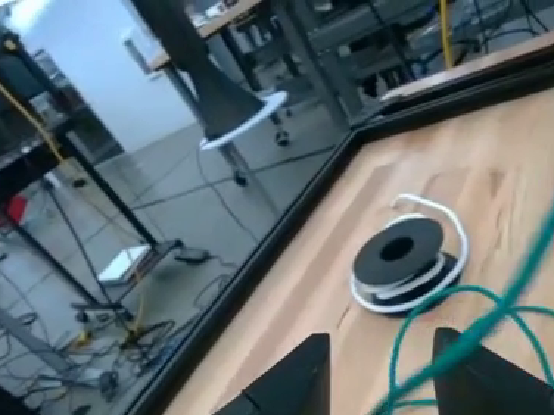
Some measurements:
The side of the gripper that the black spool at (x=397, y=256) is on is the right.
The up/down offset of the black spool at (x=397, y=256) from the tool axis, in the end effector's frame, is 2.1 in down.
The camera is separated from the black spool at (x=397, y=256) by 13.4 in.
